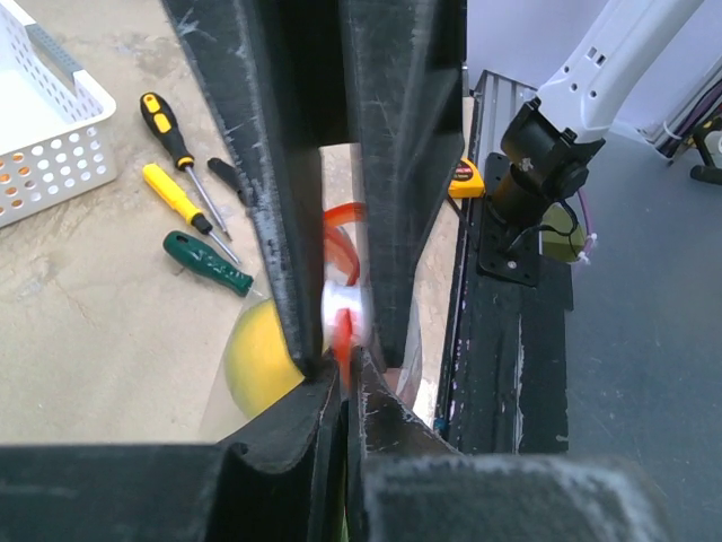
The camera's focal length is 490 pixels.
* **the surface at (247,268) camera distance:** 18.2 inches
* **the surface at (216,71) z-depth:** 3.8 inches
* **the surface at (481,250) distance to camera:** 20.8 inches
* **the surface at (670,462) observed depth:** 17.2 inches
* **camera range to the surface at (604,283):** 21.5 inches
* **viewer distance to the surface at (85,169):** 17.6 inches
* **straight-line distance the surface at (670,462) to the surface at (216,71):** 20.2 inches
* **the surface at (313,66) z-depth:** 5.3 inches
